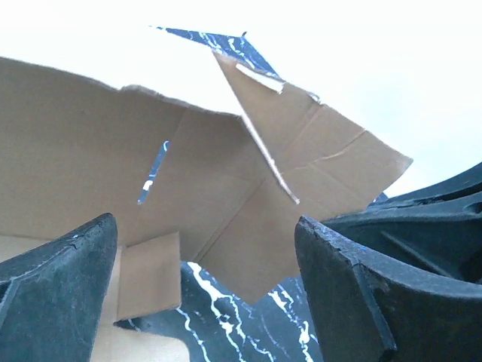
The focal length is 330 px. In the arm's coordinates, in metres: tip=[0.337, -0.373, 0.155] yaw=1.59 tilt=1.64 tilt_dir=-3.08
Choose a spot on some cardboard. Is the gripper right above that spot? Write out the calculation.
Cardboard: pixel (36, 122)
Where the gripper would land: (124, 324)
Offset right in the picture ≈ -0.085 m
Offset up in the picture ≈ 0.040 m
Picture right, in the arm's axes = (cos(yaw), sin(yaw)) = (cos(1.59), sin(1.59)) = (-0.019, 1.000)
Picture up, in the arm's axes = (-sin(yaw), cos(yaw)) = (-1.000, -0.019)
Move = offset right × picture right + offset up × picture up = -0.085 × (-0.019, 1.000) + 0.040 × (-1.000, -0.019) = (-0.038, -0.086) m
Target = tip + move = (0.337, -0.373) + (-0.038, -0.086) = (0.299, -0.459) m
Length of the move = √((-0.038)² + (-0.086)²) = 0.094 m
Lined up (within 0.02 m)? 0.094 ≥ 0.02, so no
